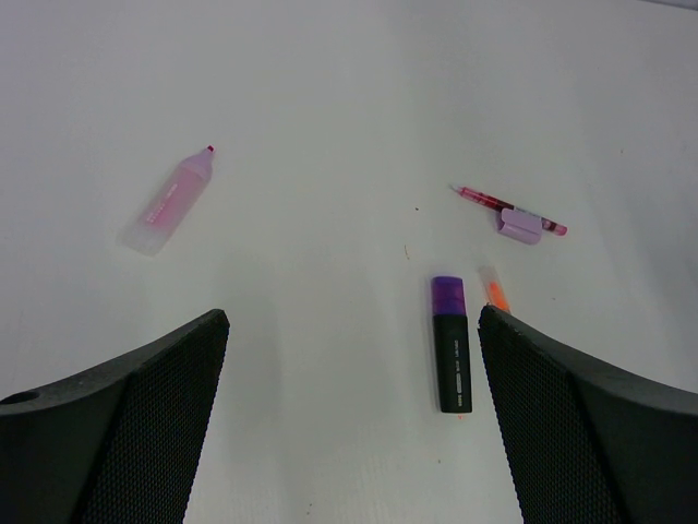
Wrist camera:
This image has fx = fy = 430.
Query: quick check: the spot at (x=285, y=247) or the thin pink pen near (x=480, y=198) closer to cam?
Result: It's the spot at (x=285, y=247).
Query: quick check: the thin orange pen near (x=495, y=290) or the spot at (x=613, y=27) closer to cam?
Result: It's the thin orange pen near (x=495, y=290).
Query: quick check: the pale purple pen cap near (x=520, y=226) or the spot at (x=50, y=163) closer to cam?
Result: It's the spot at (x=50, y=163).
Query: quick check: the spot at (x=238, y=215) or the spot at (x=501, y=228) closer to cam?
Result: It's the spot at (x=238, y=215).
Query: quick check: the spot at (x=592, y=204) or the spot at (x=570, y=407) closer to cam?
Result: It's the spot at (x=570, y=407).
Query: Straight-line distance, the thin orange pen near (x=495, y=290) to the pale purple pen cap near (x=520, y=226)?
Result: approx 6.8 cm
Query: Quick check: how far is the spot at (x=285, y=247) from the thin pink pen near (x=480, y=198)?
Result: Straight line: 18.9 cm.
